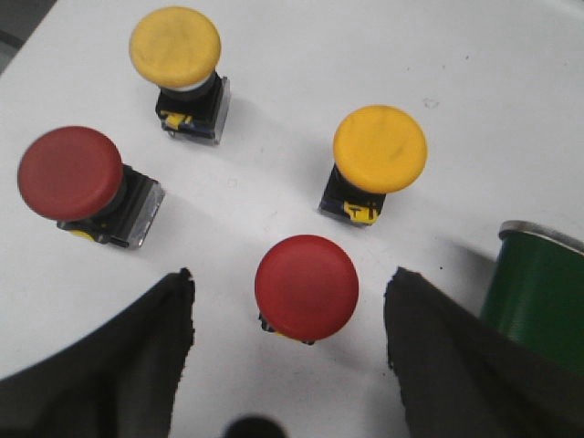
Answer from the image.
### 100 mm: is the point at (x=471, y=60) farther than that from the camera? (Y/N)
Y

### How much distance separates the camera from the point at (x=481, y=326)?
I'd say 8.7 cm.

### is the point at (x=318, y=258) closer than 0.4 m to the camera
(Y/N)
Y

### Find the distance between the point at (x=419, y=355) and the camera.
The camera is 10.0 cm from the point at (x=419, y=355).

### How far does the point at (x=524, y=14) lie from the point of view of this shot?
28.9 cm or so.

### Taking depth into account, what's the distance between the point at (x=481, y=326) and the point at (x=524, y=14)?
Roughly 27.2 cm.

